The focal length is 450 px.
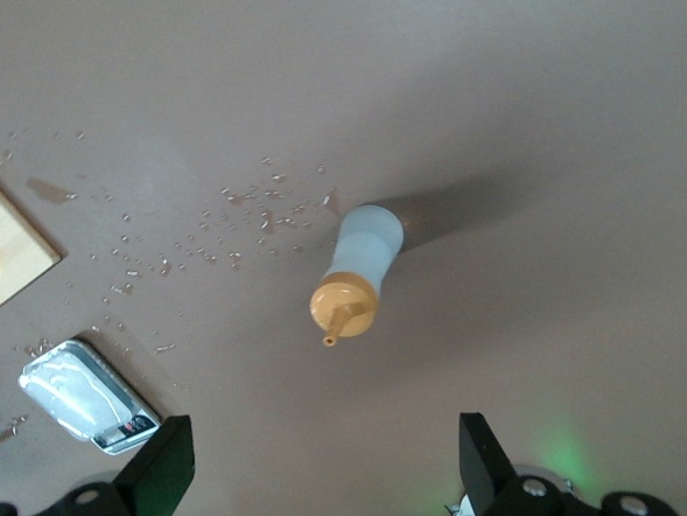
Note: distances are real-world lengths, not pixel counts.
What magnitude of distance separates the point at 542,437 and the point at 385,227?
14.59 inches

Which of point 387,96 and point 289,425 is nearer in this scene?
point 387,96

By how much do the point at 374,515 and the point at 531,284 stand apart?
487 mm

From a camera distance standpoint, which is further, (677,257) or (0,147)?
(0,147)

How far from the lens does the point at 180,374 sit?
2.226 feet

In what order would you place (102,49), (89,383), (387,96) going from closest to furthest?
(387,96) < (102,49) < (89,383)

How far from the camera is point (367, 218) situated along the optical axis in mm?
469

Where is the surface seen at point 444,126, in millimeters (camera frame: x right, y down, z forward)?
(100, -129, 439)

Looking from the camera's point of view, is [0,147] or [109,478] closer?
[0,147]

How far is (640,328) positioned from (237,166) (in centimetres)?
48.5

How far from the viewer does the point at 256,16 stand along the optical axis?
430 mm

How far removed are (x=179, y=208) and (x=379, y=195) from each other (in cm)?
24.4

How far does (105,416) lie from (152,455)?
26.76 inches

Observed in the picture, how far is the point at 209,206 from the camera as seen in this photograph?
53.6cm

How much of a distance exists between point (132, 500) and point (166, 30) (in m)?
0.465

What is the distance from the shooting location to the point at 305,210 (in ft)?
1.684

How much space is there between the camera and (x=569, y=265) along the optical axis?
47.5 cm

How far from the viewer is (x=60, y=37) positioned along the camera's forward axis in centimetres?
48.2

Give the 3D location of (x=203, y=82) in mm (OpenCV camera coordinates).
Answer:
(-145, -183, 470)

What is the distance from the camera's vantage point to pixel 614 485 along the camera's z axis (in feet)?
1.970

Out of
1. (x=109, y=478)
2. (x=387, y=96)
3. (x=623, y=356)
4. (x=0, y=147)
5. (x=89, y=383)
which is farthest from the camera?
(x=109, y=478)

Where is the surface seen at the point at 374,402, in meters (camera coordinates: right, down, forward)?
(0.044, 0.199, 0.623)

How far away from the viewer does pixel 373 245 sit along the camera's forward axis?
0.428m
